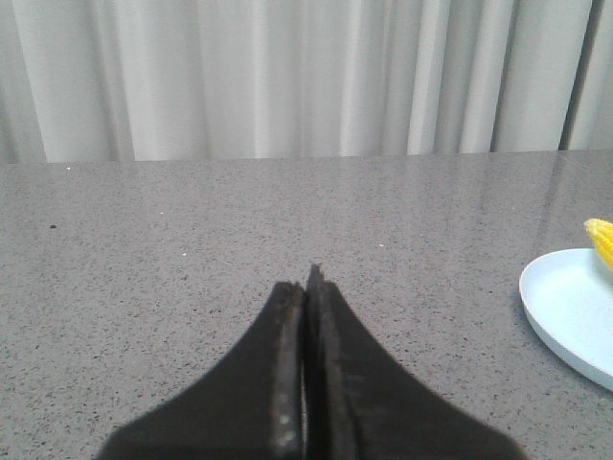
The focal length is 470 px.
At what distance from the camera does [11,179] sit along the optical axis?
0.64m

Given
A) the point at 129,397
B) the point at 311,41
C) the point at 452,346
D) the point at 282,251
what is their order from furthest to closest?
1. the point at 311,41
2. the point at 282,251
3. the point at 452,346
4. the point at 129,397

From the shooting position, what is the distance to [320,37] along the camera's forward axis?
2.173 ft

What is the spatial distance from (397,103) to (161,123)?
352 mm

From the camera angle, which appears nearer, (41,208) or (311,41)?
(41,208)

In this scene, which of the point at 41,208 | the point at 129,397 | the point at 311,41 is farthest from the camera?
the point at 311,41

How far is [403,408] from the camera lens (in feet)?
0.22

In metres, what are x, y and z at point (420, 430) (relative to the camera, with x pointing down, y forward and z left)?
(0.029, 0.061, -0.015)

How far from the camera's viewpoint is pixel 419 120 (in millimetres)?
717

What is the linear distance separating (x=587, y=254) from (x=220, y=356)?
13.16 inches

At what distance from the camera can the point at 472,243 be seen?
482mm

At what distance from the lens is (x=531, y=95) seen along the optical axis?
72.1cm

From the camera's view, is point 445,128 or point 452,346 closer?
point 452,346

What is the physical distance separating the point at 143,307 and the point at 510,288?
1.026 ft

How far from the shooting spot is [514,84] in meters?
0.72

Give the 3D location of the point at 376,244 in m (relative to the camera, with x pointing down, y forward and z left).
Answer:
(0.037, 0.480, -0.071)

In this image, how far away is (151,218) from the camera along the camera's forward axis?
534 millimetres

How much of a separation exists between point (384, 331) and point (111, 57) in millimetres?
541

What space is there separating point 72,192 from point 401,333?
45.6 cm

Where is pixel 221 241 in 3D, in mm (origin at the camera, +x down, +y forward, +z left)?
(33, 487, 89)

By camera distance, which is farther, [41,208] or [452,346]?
[41,208]

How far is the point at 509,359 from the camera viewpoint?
1.104ft

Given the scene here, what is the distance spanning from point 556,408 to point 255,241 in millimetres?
298
